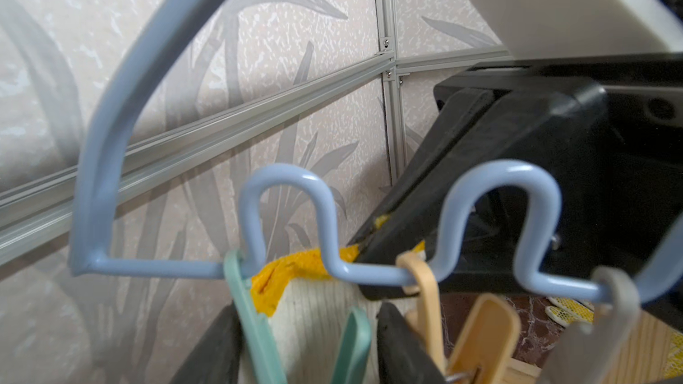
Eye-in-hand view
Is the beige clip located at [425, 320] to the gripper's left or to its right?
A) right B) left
A)

